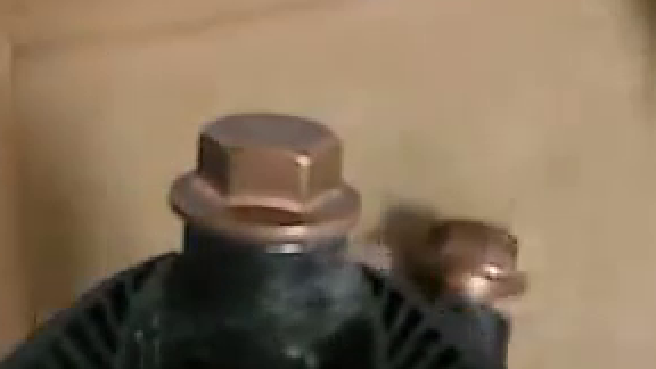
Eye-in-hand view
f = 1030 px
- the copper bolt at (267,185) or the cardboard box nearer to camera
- The copper bolt.
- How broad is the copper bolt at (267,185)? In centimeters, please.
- ~2.0cm.
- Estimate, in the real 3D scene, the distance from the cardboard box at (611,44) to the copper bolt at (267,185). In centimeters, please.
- ~12.5cm.
